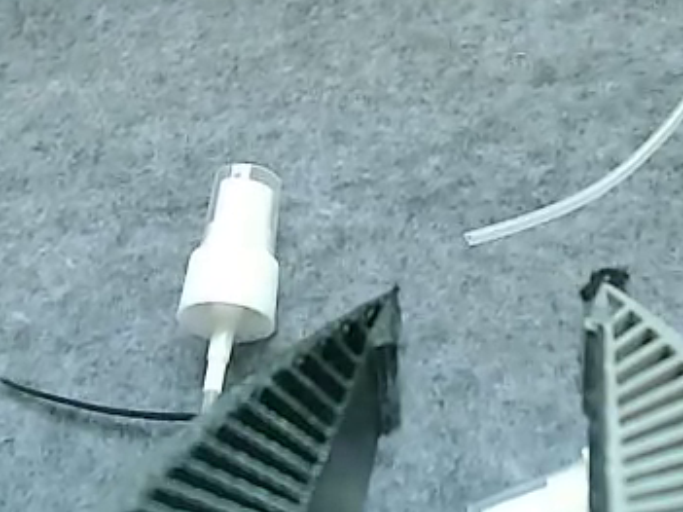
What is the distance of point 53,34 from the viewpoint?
11.99 inches

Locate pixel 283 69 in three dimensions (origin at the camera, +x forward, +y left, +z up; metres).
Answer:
(0.260, 0.017, 0.055)

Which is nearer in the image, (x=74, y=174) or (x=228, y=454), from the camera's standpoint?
(x=228, y=454)

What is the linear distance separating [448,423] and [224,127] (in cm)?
11.3

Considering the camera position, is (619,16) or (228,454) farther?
(619,16)

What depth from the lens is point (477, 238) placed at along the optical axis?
8.34 inches

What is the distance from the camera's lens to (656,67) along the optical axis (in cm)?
21.4

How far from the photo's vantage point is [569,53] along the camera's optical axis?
0.225m

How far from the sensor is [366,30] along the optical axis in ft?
0.836

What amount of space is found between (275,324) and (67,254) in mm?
73

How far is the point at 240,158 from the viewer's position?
251 millimetres

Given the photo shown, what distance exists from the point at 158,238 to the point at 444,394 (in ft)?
0.315

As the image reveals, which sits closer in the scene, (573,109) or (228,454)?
(228,454)

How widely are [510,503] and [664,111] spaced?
10.3cm

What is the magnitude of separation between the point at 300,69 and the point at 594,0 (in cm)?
8.7

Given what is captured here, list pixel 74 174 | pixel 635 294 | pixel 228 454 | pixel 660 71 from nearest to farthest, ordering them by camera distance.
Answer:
pixel 228 454 → pixel 635 294 → pixel 660 71 → pixel 74 174

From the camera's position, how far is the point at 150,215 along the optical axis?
0.829 ft

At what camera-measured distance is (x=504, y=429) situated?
190mm

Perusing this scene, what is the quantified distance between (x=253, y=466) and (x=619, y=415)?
43 mm

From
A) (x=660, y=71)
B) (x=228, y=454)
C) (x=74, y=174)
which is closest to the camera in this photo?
(x=228, y=454)

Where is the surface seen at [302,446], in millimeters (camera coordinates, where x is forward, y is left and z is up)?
(108, 5, -23)

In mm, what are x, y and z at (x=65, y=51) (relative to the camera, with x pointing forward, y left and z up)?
(298, 92, 68)

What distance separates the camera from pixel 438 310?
207 millimetres
